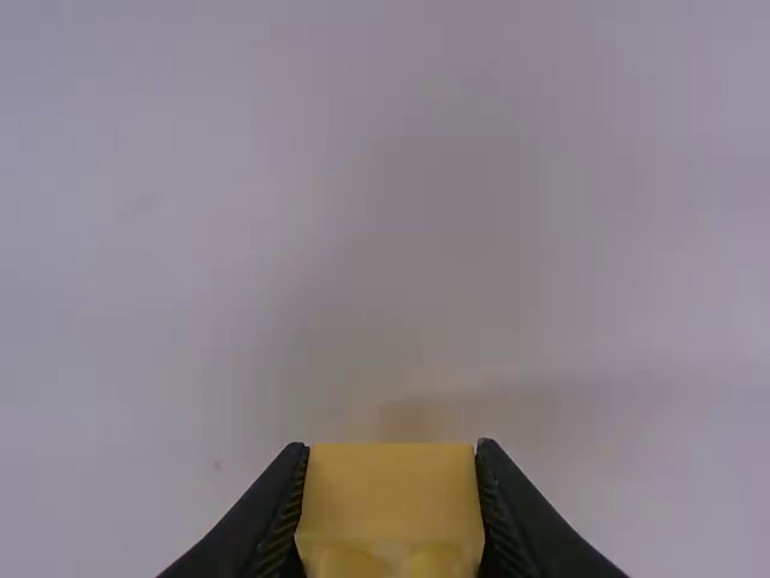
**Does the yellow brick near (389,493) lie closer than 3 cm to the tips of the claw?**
Yes.

